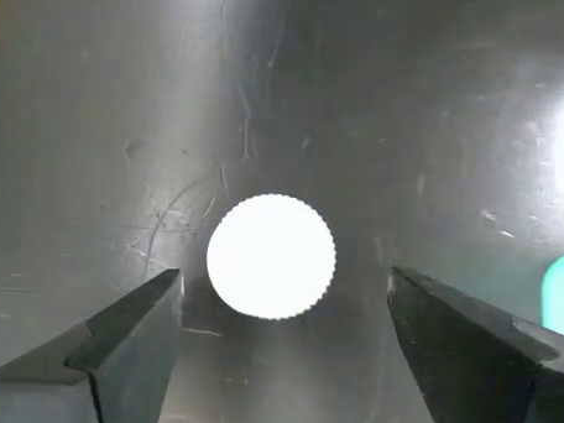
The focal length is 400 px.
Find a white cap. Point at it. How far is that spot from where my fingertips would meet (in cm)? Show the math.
Where the fingertips would meet: at (295, 290), depth: about 10.9 cm
White cap: at (271, 254), depth: about 10.5 cm
Forward = object depth - fingertip depth = 10.5 - 10.9 = -0.4 cm
Right of the fingertips: about -0.7 cm
Down from the fingertips: about -1.0 cm
Total distance = sqrt(forward^2 + right^2 + down^2) = sqrt((-0.4)^2 + (-0.7)^2 + (-1.0)^2) = 1.3 cm
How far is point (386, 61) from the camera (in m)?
0.177
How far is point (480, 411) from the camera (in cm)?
7.2
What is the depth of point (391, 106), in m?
0.175
